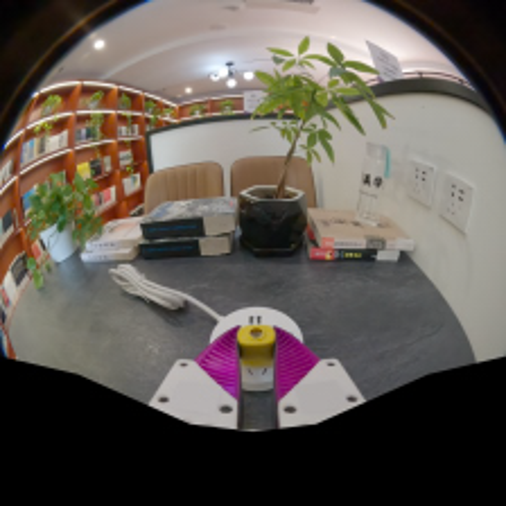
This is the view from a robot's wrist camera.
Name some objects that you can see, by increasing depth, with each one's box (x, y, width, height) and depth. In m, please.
black plant pot: [239, 185, 68, 70], 0.343 m
thick book: [140, 197, 97, 42], 0.367 m
thick book: [307, 208, 109, 43], 0.374 m
thick book: [140, 233, 95, 27], 0.390 m
thick book: [81, 246, 57, 16], 0.392 m
thick book: [86, 217, 56, 34], 0.418 m
brown chair: [145, 163, 79, 52], 0.843 m
brown chair: [230, 156, 86, 52], 0.880 m
white paper sign: [244, 90, 23, 23], 1.122 m
green potted plant: [219, 99, 16, 16], 3.572 m
green potted plant: [190, 104, 18, 13], 3.593 m

